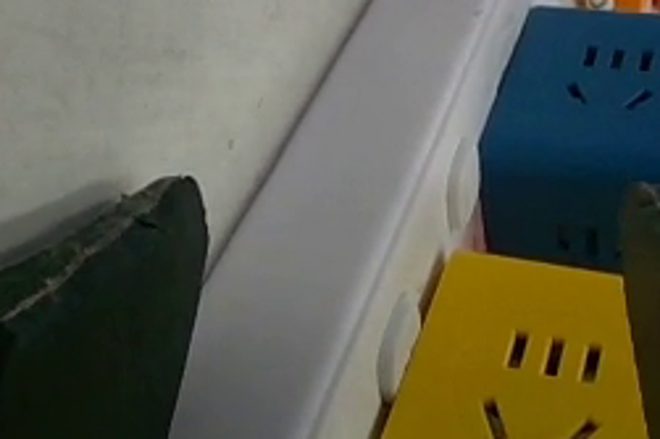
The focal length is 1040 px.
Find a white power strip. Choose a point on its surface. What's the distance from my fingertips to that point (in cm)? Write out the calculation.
Where the fingertips would meet: pixel (405, 202), depth: about 14.9 cm
White power strip: pixel (319, 285), depth: about 16.7 cm
Forward = object depth - fingertip depth = 16.7 - 14.9 = 1.8 cm
Right of the fingertips: about -1.5 cm
Down from the fingertips: about 1.5 cm
Straight-line distance = sqrt(forward^2 + right^2 + down^2) = sqrt(1.8^2 + (-1.5)^2 + 1.5^2) = 2.8 cm
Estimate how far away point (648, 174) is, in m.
0.229
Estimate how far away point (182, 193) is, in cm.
14.4
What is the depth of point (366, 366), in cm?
16.8
